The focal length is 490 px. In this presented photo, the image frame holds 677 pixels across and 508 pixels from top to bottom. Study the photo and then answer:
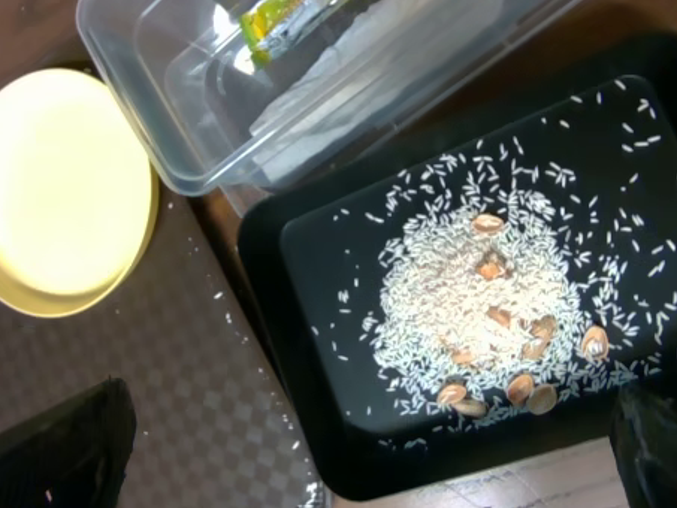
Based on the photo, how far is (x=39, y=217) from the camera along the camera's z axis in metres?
0.396

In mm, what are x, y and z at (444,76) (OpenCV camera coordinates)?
(65, -108, 289)

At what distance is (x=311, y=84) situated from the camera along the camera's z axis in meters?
0.308

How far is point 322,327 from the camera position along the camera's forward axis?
1.065 feet

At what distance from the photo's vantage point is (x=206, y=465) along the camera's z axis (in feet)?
1.161

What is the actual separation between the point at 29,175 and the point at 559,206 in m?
0.397

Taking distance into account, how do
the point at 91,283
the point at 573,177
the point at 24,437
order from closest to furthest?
the point at 24,437 < the point at 573,177 < the point at 91,283

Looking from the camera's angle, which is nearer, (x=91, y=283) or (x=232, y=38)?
(x=232, y=38)

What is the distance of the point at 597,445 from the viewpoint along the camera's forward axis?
0.896ft

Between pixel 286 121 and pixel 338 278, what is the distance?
0.116 m

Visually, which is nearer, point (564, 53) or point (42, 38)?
point (564, 53)

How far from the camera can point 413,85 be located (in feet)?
0.941

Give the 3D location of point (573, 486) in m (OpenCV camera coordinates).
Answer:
(0.138, 0.136, 0.277)

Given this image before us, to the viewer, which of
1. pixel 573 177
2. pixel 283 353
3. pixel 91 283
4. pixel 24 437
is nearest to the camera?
pixel 24 437

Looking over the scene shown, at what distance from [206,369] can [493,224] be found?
0.728ft

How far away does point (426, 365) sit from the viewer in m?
0.302

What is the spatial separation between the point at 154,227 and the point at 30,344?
0.150 meters

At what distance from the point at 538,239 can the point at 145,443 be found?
0.314 metres

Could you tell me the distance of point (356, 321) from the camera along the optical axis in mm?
317

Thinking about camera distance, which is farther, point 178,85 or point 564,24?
point 178,85

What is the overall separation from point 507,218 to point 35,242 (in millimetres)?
360

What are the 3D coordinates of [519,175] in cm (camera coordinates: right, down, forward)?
(10.8, -4.7, 28.2)

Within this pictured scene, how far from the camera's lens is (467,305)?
0.959ft
